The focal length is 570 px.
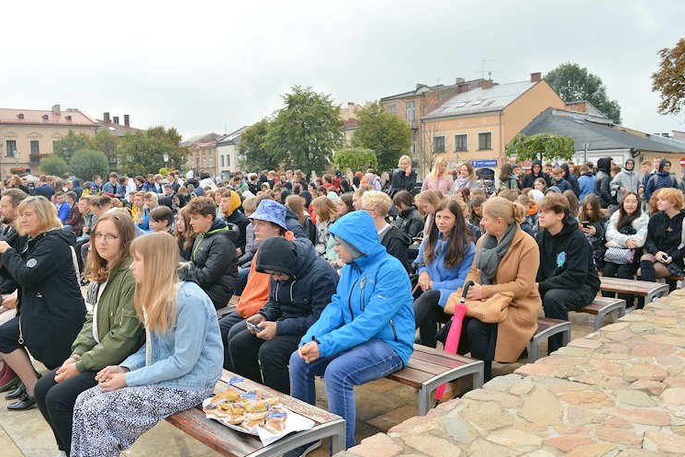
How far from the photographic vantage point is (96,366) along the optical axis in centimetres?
351

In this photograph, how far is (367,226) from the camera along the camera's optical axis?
150 inches

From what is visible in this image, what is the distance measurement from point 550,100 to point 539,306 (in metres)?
47.5

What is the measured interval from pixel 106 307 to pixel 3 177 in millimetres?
88480

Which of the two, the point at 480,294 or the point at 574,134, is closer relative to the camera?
the point at 480,294

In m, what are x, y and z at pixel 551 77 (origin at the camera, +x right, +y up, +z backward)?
(26.96, 19.43, -74.45)

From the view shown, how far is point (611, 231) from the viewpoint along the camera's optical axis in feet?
24.0

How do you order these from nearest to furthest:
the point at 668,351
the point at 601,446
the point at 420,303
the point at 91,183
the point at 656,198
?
the point at 601,446
the point at 668,351
the point at 420,303
the point at 656,198
the point at 91,183

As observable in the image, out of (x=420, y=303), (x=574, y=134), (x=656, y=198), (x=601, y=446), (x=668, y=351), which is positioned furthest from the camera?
(x=574, y=134)

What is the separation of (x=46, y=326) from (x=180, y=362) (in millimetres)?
1692

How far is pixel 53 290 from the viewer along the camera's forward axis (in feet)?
14.4

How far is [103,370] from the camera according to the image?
10.9 feet

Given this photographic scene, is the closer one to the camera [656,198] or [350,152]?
[656,198]

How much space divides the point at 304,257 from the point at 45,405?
1.93 meters

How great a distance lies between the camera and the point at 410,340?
3855 millimetres

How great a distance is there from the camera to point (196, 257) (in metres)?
5.54

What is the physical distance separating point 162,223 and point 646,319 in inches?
192

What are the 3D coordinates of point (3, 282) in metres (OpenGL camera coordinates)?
(-2.86, -0.46, -4.82)

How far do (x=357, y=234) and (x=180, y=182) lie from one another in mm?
14554

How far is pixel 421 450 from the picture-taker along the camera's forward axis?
9.36 ft

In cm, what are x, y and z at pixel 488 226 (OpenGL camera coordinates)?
(120, 2, -474)

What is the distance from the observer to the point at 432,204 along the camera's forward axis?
20.9 feet

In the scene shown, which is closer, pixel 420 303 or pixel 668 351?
pixel 668 351
